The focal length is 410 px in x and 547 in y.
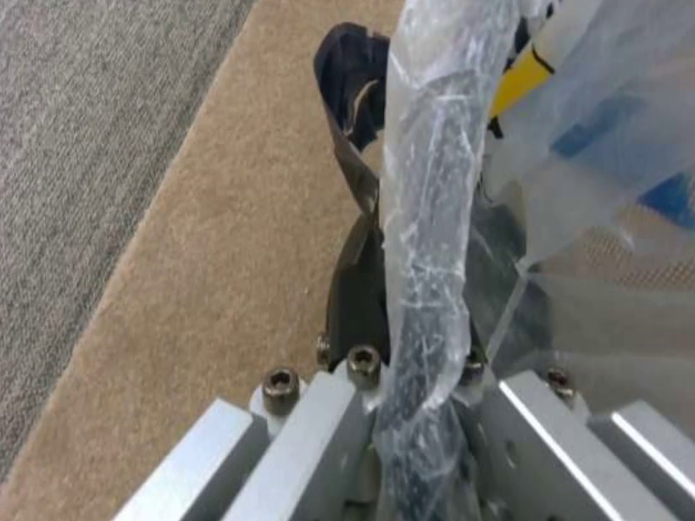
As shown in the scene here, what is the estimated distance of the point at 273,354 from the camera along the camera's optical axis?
1.124 ft

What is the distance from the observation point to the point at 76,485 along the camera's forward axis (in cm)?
32.1

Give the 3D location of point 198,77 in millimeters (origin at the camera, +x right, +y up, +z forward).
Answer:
(-155, 143, 431)

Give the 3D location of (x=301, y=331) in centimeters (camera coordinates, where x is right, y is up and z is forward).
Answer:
(-3.8, -4.5, 34.7)

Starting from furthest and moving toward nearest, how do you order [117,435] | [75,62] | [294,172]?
[75,62] > [294,172] > [117,435]

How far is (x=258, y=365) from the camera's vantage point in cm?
34.0

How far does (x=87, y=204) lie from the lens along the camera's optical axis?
395 millimetres

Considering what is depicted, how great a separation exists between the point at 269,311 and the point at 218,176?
0.114 m

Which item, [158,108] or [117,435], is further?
[158,108]

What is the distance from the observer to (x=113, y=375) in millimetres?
344

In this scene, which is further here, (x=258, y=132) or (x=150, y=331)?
(x=258, y=132)

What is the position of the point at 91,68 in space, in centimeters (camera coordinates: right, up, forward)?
(-27.4, 15.5, 44.1)

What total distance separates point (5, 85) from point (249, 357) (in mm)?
361

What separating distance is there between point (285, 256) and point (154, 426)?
0.148 metres

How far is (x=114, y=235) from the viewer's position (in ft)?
1.263

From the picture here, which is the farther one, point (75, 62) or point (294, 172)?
point (75, 62)

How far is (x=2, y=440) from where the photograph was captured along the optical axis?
33.7cm

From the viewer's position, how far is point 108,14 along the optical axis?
0.461 meters

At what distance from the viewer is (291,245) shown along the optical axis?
14.51 inches

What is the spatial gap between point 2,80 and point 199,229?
0.275 metres

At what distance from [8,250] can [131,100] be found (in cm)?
15.6

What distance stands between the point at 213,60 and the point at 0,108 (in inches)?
8.88

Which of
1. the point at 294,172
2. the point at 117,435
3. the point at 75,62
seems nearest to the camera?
the point at 117,435
